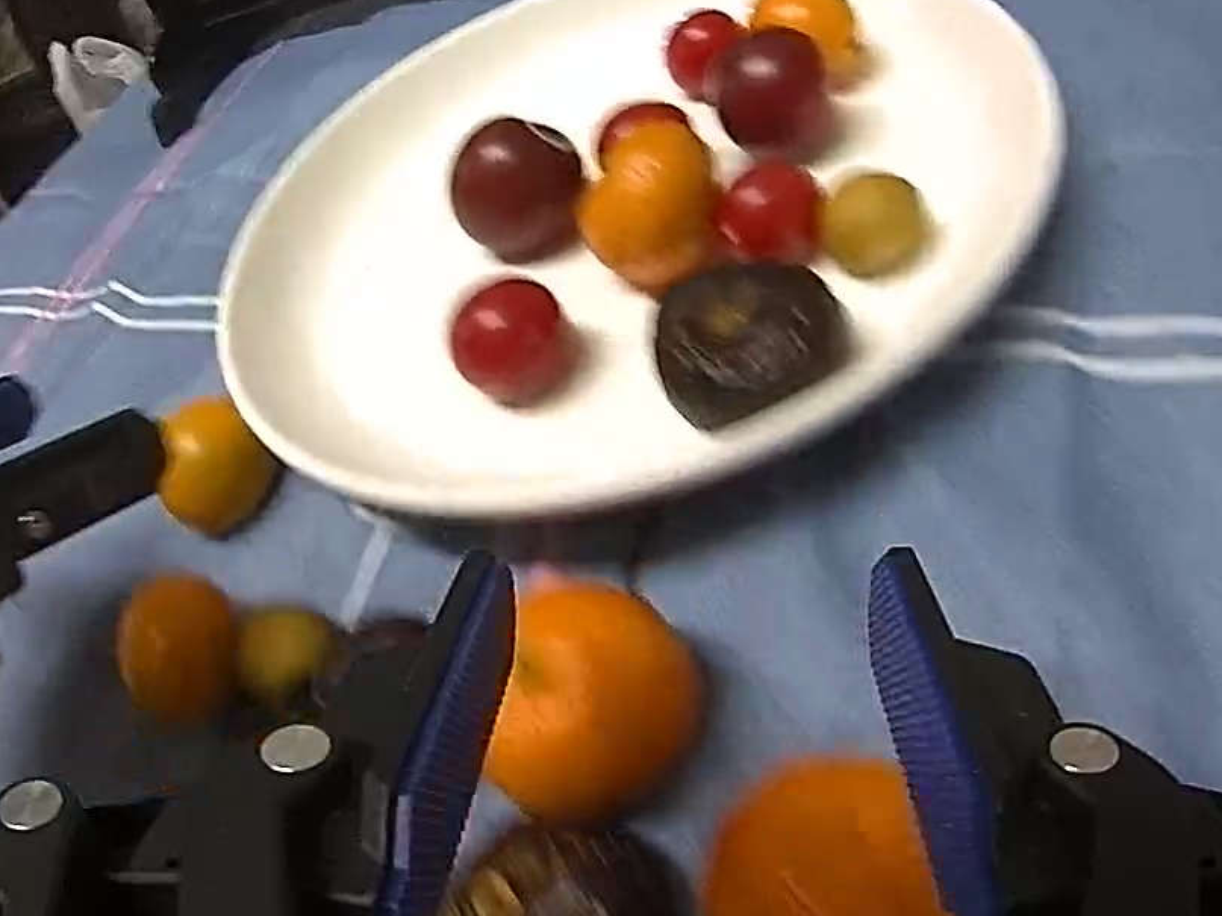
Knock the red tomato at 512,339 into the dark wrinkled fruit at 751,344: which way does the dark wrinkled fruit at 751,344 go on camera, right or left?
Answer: right
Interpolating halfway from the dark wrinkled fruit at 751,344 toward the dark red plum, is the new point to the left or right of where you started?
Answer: left
